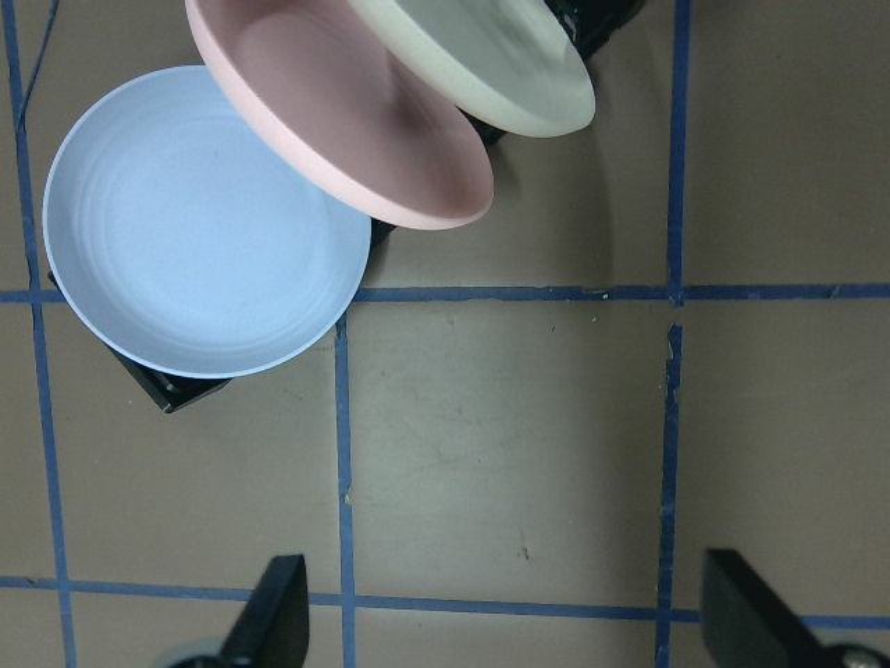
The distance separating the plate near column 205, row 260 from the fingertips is 367 mm.
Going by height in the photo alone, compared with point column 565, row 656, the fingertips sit higher.
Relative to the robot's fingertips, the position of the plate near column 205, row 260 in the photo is higher.
